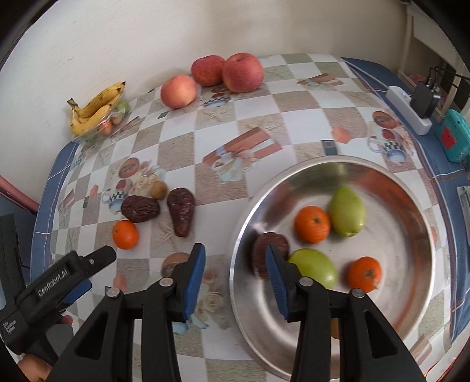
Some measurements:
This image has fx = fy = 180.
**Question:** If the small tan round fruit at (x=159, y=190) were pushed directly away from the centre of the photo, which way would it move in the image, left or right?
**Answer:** Left

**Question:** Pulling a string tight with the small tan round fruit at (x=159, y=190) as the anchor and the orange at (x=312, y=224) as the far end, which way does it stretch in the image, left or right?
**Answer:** Right

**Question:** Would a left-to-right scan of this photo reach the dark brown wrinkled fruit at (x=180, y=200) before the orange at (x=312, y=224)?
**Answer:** Yes

